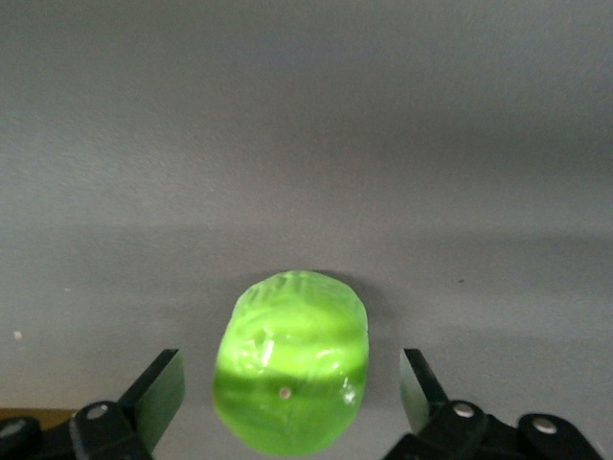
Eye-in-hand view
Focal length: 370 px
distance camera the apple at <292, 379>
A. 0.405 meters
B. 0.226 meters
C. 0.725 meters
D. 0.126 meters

D

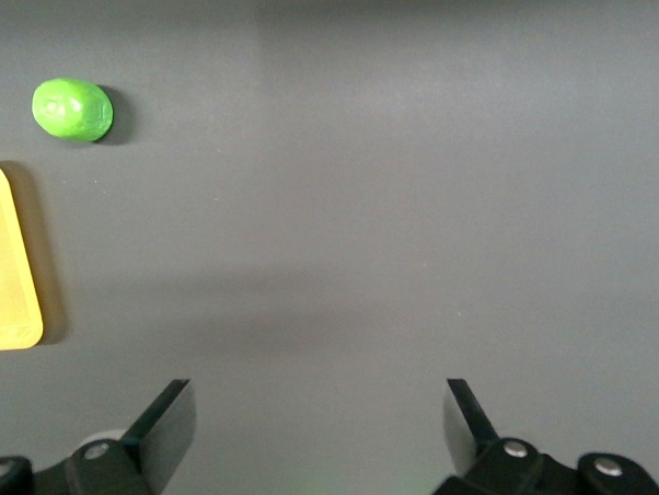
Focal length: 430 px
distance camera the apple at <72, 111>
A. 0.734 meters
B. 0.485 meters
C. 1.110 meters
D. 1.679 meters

B

